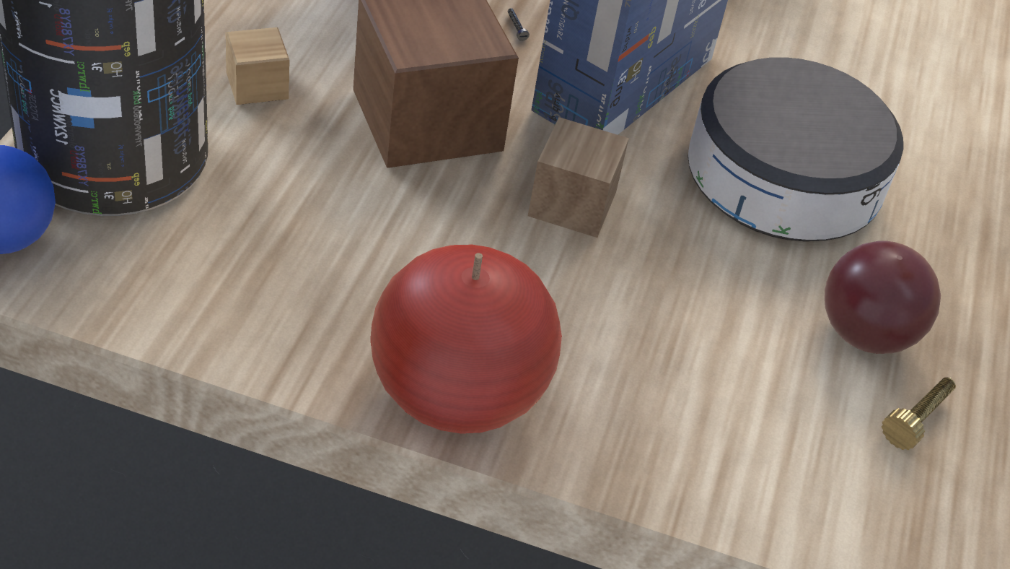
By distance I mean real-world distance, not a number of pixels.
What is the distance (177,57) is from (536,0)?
0.224 metres

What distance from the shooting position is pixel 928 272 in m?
0.554

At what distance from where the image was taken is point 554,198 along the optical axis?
596mm

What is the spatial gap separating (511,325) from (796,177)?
162 millimetres

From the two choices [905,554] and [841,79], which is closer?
[905,554]

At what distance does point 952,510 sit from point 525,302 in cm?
17.1

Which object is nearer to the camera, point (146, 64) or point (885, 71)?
point (146, 64)

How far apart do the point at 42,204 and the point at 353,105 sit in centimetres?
15.0

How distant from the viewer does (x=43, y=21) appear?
20.02 inches

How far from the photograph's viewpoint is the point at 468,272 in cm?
49.5

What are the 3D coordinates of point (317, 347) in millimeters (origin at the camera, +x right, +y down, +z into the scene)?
(-68, 23, 545)

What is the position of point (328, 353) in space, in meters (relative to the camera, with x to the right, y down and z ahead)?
(-0.064, 0.025, 0.543)

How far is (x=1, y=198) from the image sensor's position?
1.740ft

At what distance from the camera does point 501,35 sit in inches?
23.72

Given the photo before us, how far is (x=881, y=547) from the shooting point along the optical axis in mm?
513

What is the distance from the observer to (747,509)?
1.698 ft

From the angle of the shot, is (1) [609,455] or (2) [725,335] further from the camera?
(2) [725,335]
